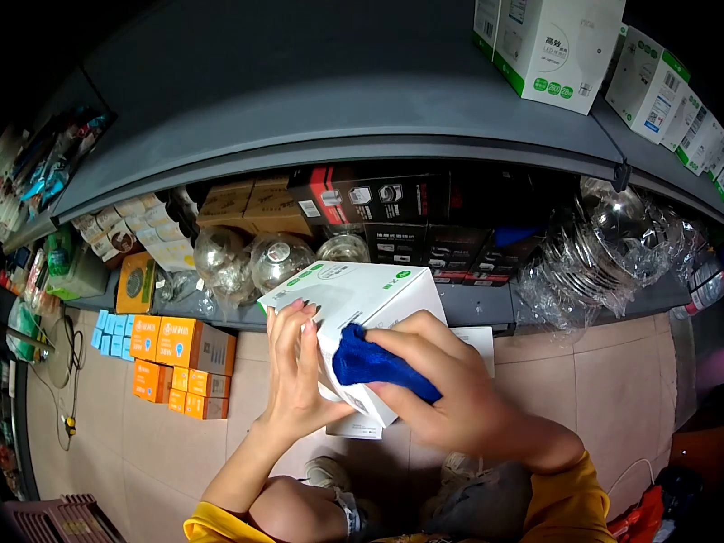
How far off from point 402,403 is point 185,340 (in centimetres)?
57.6

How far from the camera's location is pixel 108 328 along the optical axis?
0.58 metres

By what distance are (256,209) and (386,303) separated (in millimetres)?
420

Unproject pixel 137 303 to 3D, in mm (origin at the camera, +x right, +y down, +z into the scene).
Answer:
(-655, 93, 616)

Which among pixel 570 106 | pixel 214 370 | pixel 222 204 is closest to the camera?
pixel 570 106

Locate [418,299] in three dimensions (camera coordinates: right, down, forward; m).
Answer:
(0.045, 0.022, 0.222)

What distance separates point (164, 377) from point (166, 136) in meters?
0.60

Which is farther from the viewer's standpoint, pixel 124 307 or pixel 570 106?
pixel 124 307

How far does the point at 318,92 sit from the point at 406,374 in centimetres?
26.5

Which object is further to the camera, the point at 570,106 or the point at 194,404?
the point at 194,404

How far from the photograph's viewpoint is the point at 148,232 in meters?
0.51

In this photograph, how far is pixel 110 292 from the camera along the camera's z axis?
63.6 centimetres

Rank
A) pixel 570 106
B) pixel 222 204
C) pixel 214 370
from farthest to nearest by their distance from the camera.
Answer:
pixel 214 370, pixel 222 204, pixel 570 106

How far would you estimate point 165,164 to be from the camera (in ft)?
0.77

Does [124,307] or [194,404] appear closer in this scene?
[194,404]

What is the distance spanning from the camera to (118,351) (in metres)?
0.55

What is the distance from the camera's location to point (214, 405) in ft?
1.95

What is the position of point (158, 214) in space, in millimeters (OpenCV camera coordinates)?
(-434, -123, 474)

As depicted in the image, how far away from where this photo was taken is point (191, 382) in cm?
56.9

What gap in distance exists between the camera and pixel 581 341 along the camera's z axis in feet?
2.08

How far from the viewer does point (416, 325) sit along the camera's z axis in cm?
16.5

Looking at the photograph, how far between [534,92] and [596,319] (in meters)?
0.52

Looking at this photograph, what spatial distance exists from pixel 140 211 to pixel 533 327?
0.91 m
